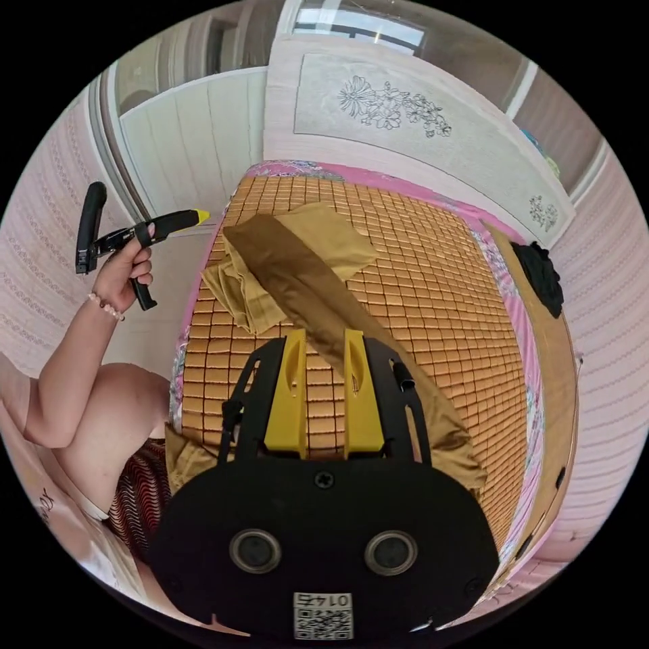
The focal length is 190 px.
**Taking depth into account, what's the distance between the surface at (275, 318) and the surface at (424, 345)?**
28.8 centimetres

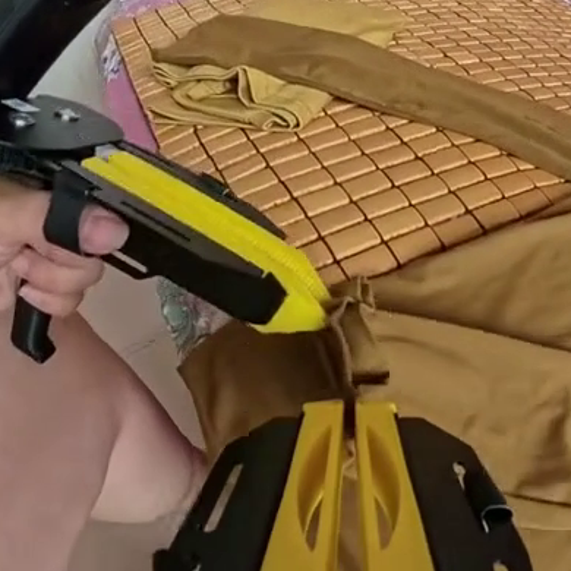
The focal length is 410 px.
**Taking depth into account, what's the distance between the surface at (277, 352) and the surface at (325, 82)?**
30.1 centimetres

